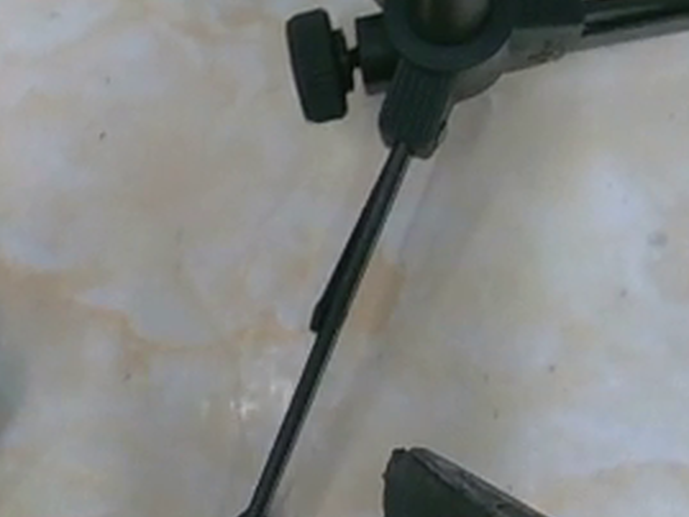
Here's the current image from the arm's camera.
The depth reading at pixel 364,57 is 8.5 inches.
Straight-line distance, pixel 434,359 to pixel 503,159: 1.7 inches.
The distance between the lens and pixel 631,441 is 9.4 inches.
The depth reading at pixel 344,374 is 9.6 inches.
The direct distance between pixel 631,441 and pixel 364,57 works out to 3.7 inches.
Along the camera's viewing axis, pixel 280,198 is 9.9 inches out.
